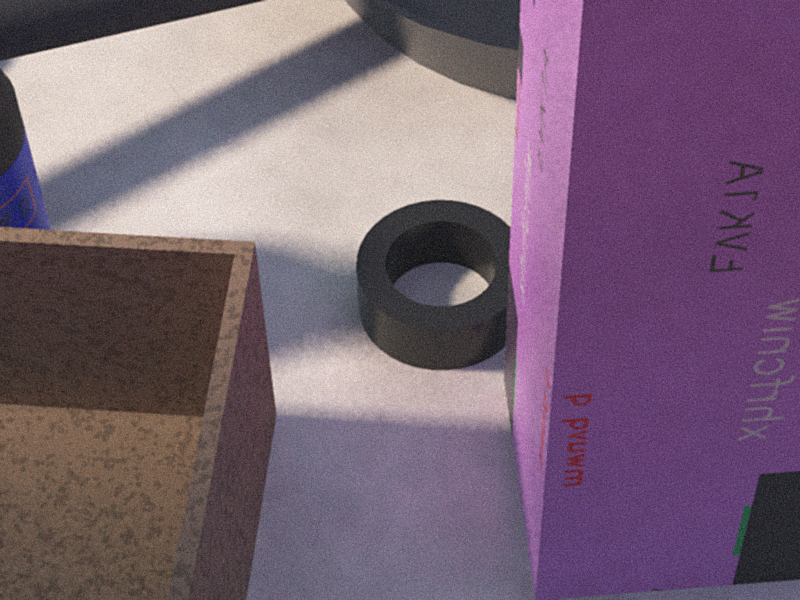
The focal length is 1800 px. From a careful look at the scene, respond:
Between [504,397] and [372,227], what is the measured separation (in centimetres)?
6.4

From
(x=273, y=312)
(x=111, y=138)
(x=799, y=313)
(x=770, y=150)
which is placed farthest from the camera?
(x=111, y=138)

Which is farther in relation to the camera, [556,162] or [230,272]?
[230,272]

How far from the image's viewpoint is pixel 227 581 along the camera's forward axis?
439 millimetres

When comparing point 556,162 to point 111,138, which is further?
point 111,138

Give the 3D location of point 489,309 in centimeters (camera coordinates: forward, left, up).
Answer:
(50.7, -2.5, -0.3)

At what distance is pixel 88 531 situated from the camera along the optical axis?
483 millimetres

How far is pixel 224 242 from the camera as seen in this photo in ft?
1.48

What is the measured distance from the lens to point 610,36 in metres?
0.32

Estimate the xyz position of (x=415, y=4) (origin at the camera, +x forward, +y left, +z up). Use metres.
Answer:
(0.609, -0.005, 0.100)

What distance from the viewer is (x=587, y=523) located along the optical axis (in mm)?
441

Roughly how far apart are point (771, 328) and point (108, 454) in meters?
0.20

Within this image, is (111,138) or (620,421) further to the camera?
(111,138)

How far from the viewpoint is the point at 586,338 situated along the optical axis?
0.38 meters

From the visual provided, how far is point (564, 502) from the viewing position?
433mm

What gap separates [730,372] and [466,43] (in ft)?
0.60

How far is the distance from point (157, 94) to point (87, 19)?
5.5 cm

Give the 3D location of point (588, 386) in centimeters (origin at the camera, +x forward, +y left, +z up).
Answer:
(39.7, -4.1, -1.9)

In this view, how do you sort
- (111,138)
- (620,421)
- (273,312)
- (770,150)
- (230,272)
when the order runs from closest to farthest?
(770,150) < (620,421) < (230,272) < (273,312) < (111,138)

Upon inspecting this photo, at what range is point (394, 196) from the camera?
560 millimetres

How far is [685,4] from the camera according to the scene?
311 millimetres

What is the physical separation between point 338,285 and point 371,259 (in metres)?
0.02

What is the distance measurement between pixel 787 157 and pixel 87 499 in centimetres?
23.0
